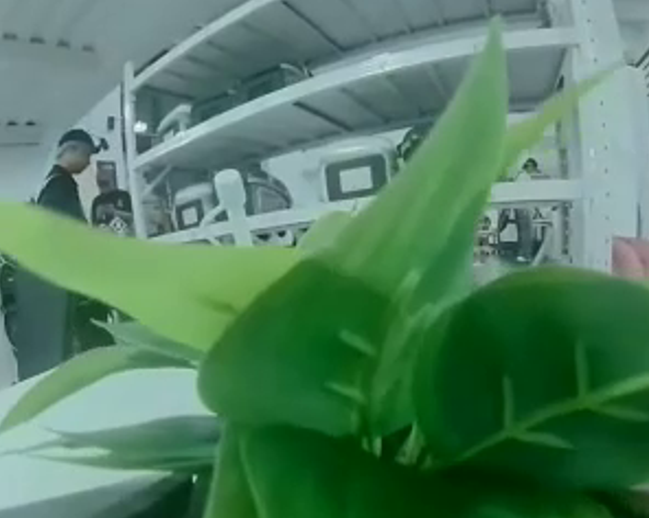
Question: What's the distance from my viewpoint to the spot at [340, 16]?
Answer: Somewhere near 129.8 centimetres.

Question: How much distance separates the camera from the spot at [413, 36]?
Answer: About 143.6 centimetres.

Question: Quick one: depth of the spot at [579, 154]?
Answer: 102.8 centimetres from the camera.

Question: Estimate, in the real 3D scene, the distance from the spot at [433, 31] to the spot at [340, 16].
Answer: approx 43.4 centimetres

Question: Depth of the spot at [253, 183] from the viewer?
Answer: The spot at [253, 183] sits about 147.1 centimetres away.

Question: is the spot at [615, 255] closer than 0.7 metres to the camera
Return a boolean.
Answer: false

